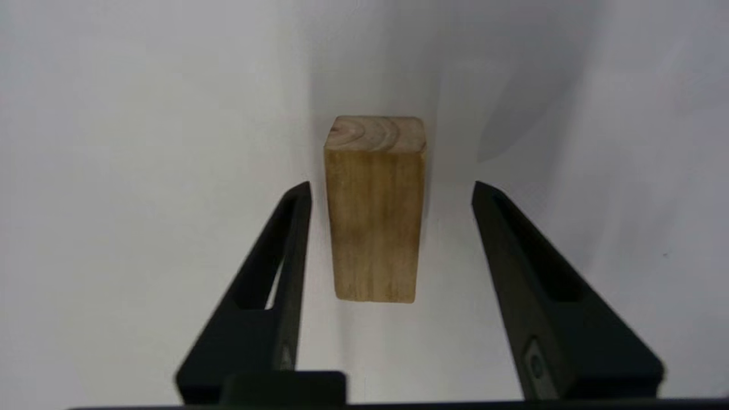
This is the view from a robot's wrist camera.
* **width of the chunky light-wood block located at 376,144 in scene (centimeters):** 2.8
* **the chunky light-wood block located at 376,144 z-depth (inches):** 4.1
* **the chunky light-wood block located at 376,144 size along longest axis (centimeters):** 6.3
